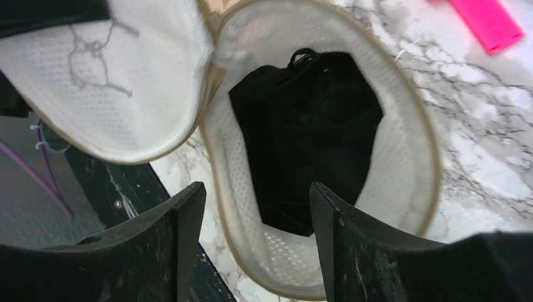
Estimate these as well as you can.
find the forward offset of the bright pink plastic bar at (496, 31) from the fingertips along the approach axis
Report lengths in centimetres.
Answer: 13.7 cm
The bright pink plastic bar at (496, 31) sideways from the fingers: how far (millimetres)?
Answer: Right 198 mm
